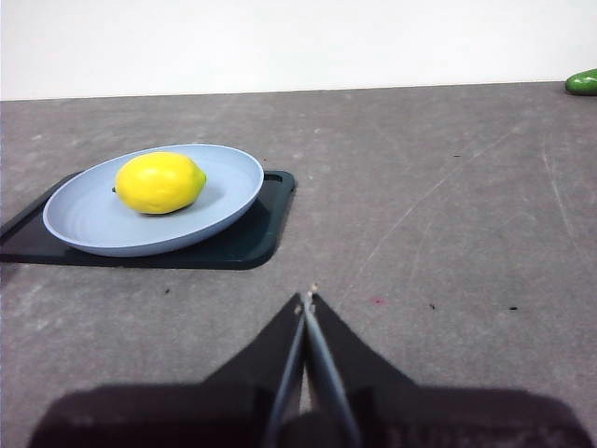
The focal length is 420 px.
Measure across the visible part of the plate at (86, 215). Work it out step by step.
Real span ≈ 19.3 cm
Edges: (43, 223), (262, 179)
Apparent span = √((262 - 43)² + (223 - 179)²) = 223 px
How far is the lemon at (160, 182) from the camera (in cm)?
36.8
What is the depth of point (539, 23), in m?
0.66
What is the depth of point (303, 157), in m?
0.52
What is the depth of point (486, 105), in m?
0.63
